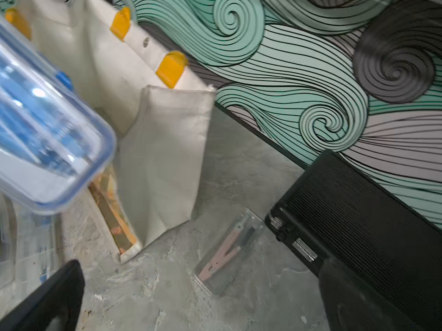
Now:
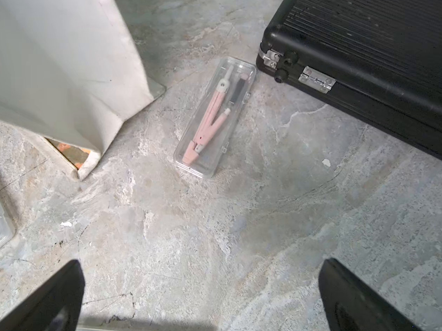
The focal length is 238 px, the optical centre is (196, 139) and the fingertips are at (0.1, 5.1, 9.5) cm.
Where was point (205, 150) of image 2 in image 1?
[217, 274]
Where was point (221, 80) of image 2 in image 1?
[238, 223]
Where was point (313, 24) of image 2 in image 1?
[307, 211]
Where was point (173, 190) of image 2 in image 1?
[185, 298]
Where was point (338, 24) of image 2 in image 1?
[323, 217]
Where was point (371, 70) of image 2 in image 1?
[341, 258]
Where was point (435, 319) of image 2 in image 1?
out of view
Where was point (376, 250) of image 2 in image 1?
out of view
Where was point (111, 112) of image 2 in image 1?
[160, 220]
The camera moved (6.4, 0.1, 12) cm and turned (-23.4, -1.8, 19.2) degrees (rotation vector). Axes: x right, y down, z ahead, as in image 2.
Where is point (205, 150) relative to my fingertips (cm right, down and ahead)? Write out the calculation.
Match in image 1: (217, 274)
Lens distortion: small, but non-square pixels can throw off triangulation
Depth by eye ≈ 26.4 cm
Right of the camera = (x - centre x) * depth / focal length = (205 - 196) * 26.4 / 238 = 1.0 cm
Down from the camera = (y - centre y) * depth / focal length = (150 - 139) * 26.4 / 238 = 1.2 cm
Offset = (right, down, depth) - fingertips = (1.0, 1.2, 26.4) - (0.1, 5.1, 9.5) = (0.9, -3.9, 16.9) cm
Between the fingers? no
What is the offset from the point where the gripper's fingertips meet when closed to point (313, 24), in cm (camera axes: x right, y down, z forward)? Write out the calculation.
Match in image 1: (307, 211)
Lens distortion: small, but non-square pixels can throw off triangulation
Depth by eye ≈ 24.8 cm
Right of the camera ≈ 12.2 cm
Down from the camera ≈ -11.2 cm
Offset = (right, down, depth) - fingertips = (12.2, -11.2, 24.8) - (0.1, 5.1, 9.5) = (12.1, -16.3, 15.3) cm
Between the fingers? no
